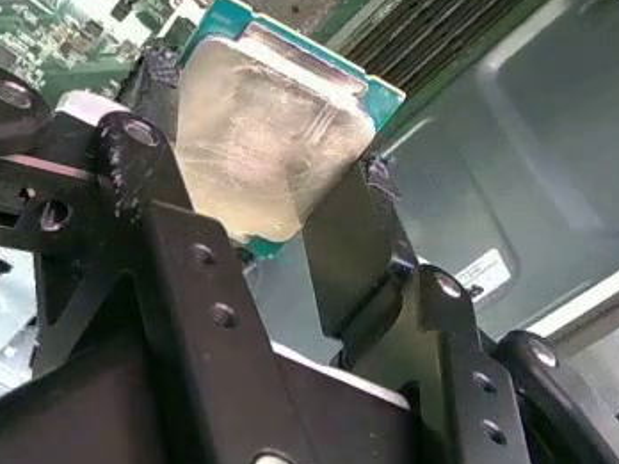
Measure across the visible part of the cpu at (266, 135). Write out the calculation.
Physical span ≈ 4.0 cm
Edges: (178, 83), (337, 177)
Span in the image = √((337 - 178)² + (177 - 83)²) = 185 px
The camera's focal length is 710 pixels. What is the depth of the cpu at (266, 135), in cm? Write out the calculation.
Distance = focal length × physical span / span in the image = 710 × 4.0 / 185 = 15.4 cm
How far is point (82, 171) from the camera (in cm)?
10.7
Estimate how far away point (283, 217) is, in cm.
15.8
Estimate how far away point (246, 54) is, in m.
0.135
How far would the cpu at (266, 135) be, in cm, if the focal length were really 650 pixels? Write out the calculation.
Distance = focal length × physical span / span in the image = 650 × 4.0 / 185 = 14.1 cm
